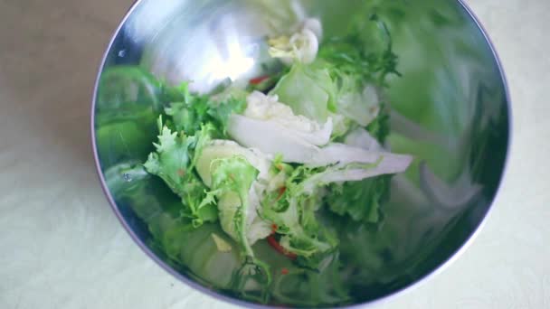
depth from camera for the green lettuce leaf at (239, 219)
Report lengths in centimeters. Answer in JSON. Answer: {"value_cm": 37.7}
